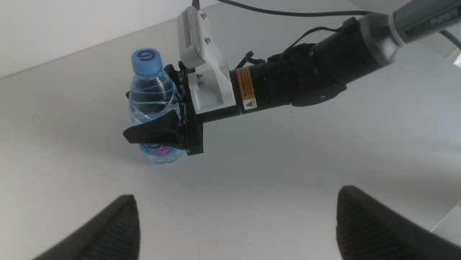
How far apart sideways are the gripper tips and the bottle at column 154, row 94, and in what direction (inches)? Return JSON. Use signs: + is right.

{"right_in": -3.6}

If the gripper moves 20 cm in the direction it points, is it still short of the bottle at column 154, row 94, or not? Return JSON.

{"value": true}

